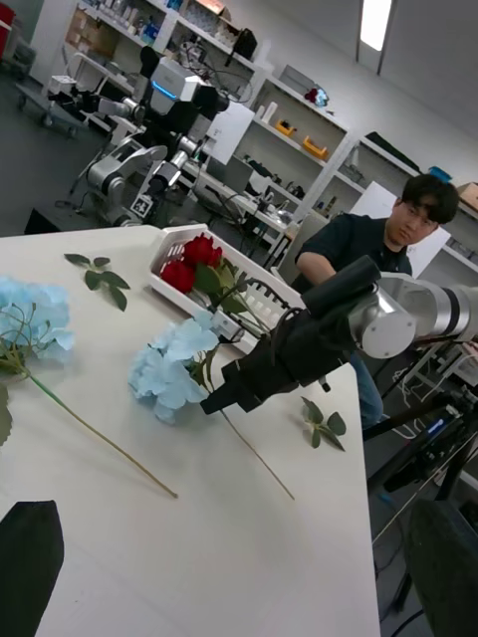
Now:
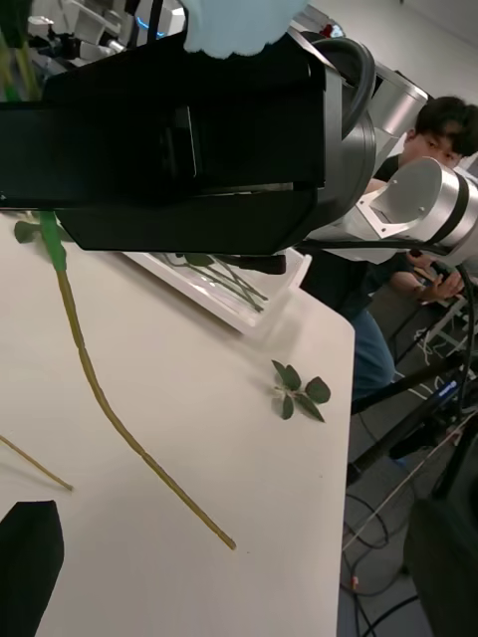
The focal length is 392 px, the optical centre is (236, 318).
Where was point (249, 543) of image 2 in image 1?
[306, 546]
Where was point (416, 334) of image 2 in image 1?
[395, 375]
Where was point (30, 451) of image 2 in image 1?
[141, 465]
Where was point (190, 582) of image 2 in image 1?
[271, 572]
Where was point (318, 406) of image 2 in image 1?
[338, 437]
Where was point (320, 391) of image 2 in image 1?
[338, 425]
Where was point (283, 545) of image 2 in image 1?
[331, 549]
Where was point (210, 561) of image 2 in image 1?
[282, 557]
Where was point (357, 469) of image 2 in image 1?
hidden
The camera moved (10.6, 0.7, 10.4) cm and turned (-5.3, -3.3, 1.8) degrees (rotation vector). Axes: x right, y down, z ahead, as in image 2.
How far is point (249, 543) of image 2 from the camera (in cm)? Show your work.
Same point in image 1: (306, 546)
Lens distortion: small
With the camera's turn undone = (306, 546) rotated by (5.3, 3.3, -1.8) degrees = (332, 500)
Parallax in x = 332 - 249 = 83 px
Pixels from centre = 332 - 236 = 96 px
Depth = (focal length × move right - pixels from centre × move ahead) / parallax = (392 × 10.6 - 96 × 10.4) / 83 = (4155.2 - 998.4) / 83 = 3156.8 / 83 = 38.0 cm
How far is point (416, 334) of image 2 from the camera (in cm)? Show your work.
Same point in image 1: (395, 375)
Lens distortion: small
With the camera's turn undone = (395, 375) rotated by (5.3, 3.3, -1.8) degrees = (422, 334)
Parallax in x = 422 - 416 = 6 px, too small to triangulate
Depth by eye ≈ 397.5 cm
